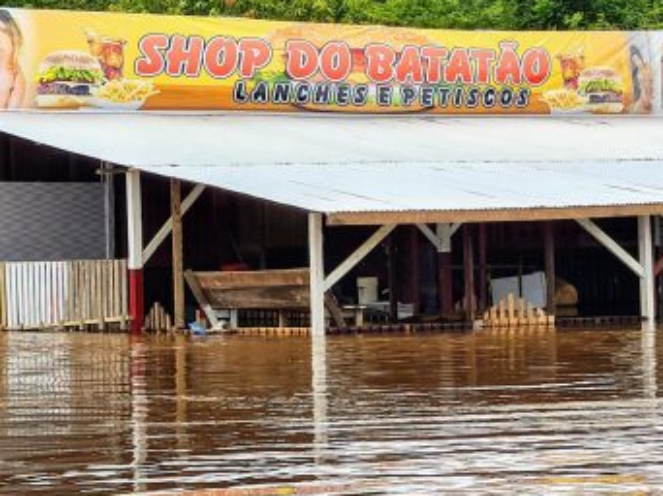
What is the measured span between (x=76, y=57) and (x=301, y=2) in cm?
1426

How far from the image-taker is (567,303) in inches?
1290

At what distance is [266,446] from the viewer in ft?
42.7

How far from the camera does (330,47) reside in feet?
110

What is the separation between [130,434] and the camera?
1396 centimetres

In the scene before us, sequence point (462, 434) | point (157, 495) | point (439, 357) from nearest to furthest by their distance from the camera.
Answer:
1. point (157, 495)
2. point (462, 434)
3. point (439, 357)

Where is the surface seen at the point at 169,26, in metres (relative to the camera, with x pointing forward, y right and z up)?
(32.14, -2.28, 3.14)

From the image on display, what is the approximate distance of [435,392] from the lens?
16.9 metres

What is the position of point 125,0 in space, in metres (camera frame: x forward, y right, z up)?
(46.79, -4.24, 5.08)

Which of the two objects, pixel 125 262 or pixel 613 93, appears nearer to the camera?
pixel 125 262

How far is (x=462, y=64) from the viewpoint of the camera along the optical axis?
35064mm

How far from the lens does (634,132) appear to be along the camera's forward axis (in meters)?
35.1

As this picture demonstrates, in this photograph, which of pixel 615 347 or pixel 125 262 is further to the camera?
pixel 125 262

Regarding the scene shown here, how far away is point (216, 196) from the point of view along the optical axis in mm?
32655

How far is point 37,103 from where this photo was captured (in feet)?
102

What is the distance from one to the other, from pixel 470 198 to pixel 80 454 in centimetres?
1452

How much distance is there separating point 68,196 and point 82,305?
11.1ft

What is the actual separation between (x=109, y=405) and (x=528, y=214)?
36.3 feet

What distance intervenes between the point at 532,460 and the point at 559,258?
23.7 meters

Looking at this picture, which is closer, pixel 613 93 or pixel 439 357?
pixel 439 357

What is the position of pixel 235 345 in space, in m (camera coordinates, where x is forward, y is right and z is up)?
(24.74, -1.04, -1.07)

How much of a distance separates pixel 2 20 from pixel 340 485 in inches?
815

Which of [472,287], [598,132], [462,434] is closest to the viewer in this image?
[462,434]
